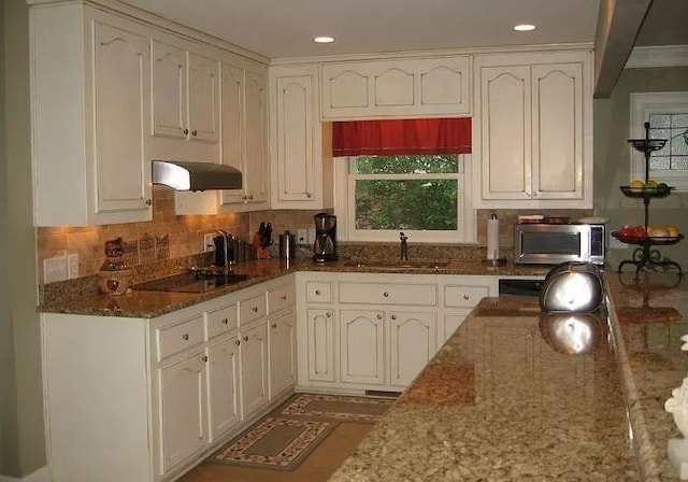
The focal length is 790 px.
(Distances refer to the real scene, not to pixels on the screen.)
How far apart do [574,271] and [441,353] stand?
0.91m

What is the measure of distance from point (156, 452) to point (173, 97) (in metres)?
1.89

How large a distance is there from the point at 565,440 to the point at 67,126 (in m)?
2.75

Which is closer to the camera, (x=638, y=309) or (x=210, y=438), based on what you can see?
(x=638, y=309)

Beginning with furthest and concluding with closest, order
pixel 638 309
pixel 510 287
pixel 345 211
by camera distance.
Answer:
pixel 345 211, pixel 510 287, pixel 638 309

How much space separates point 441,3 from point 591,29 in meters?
1.20

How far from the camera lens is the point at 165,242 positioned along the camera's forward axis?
4809 millimetres

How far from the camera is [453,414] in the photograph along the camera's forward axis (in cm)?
198

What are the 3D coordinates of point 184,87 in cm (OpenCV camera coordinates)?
(-90, -86, 444)

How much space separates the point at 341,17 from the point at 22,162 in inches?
71.0

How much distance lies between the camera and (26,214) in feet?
12.0

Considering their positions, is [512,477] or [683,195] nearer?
[512,477]

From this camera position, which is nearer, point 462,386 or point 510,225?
point 462,386

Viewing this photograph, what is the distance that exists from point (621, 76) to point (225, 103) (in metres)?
2.64

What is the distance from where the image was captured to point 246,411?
4590mm

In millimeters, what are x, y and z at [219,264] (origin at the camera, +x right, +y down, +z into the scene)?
(-836, 156, 5301)

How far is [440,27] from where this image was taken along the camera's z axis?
179 inches

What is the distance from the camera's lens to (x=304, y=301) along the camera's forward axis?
5387 millimetres

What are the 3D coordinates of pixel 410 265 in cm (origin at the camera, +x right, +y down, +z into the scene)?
(47, 17, 556)

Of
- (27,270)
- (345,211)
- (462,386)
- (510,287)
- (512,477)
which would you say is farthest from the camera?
(345,211)

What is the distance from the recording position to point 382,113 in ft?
17.9

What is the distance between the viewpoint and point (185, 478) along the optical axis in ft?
13.0

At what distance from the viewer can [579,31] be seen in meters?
4.71
